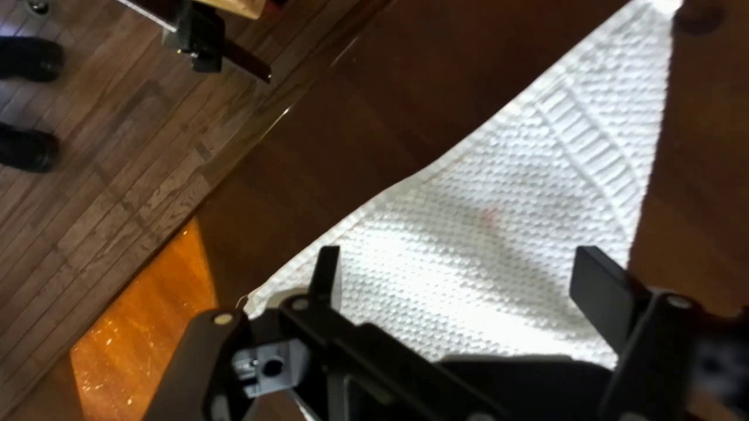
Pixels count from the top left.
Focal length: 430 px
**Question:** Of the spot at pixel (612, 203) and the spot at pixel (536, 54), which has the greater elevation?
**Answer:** spot at pixel (612, 203)

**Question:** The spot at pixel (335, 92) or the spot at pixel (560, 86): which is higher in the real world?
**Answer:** spot at pixel (560, 86)

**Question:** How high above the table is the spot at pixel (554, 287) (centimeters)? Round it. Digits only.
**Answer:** 2

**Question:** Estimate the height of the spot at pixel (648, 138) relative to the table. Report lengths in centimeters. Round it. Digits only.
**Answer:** 3

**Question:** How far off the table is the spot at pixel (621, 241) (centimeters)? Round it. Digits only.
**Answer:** 2

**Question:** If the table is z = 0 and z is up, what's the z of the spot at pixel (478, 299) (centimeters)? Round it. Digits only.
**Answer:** 2

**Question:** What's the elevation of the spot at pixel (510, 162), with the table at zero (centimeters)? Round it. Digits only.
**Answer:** 2

